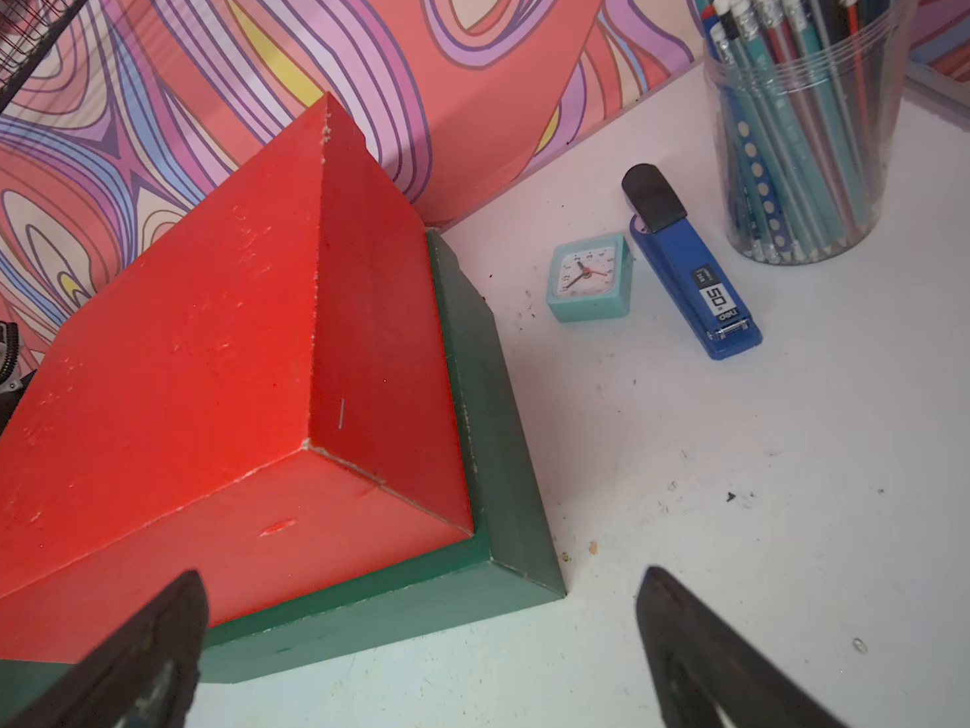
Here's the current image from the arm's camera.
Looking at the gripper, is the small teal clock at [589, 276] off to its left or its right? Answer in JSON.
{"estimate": "right"}
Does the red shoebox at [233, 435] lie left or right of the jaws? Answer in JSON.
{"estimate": "left"}
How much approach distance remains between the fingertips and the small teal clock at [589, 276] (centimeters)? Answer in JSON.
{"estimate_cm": 30.0}
